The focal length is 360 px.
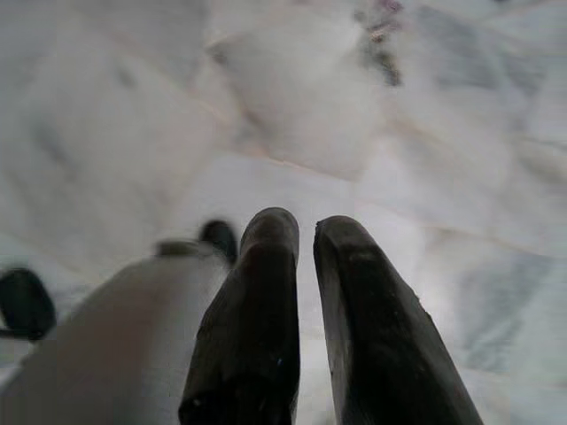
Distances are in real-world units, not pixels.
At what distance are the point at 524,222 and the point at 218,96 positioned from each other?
0.680 meters

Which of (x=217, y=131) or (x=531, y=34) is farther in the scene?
(x=531, y=34)

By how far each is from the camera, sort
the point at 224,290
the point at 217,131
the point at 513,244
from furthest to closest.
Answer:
the point at 513,244 > the point at 217,131 > the point at 224,290

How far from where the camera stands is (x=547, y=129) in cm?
79.5

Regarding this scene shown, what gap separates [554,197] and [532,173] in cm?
7.3

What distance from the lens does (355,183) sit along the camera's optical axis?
0.642 metres

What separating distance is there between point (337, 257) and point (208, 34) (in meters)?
0.624

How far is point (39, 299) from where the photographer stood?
2.003ft

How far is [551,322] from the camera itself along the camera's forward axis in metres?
0.766

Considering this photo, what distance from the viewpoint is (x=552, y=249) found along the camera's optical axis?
30.11 inches

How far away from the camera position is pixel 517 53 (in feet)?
2.568

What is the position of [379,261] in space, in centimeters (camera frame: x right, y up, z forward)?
(2.0, -1.1, 7.1)

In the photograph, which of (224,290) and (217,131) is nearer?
(224,290)

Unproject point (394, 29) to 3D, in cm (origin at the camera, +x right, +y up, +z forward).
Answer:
(20.3, 31.9, 63.2)

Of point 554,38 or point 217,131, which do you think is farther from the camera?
point 554,38

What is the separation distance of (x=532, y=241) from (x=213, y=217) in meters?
0.671

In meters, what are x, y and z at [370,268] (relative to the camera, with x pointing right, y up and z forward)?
(0.017, -0.011, 0.068)

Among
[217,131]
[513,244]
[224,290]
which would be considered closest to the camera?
[224,290]

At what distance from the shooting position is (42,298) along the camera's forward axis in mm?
614

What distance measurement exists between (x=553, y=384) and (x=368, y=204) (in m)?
0.601

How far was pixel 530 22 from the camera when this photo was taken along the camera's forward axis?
0.791 m

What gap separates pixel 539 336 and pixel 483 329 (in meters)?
0.143

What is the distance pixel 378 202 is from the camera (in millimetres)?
657
